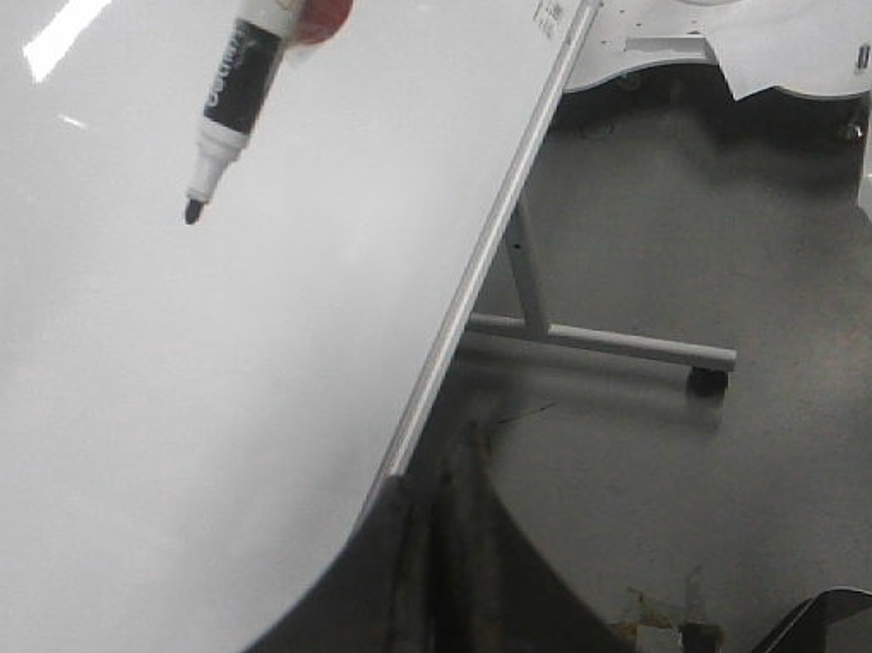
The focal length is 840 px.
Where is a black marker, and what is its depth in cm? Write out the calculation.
Location: (218, 139)
Edges: (213, 82), (262, 101)
Apparent size = √((262 - 213)² + (101 - 82)²) = 53 px
Actual size ≈ 1.3 cm
Depth = focal length × actual size / apparent size = 840 × 1.3 / 53 = 20.6 cm
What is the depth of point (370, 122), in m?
0.528
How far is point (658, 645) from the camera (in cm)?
113.9
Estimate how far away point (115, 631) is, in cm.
40.8
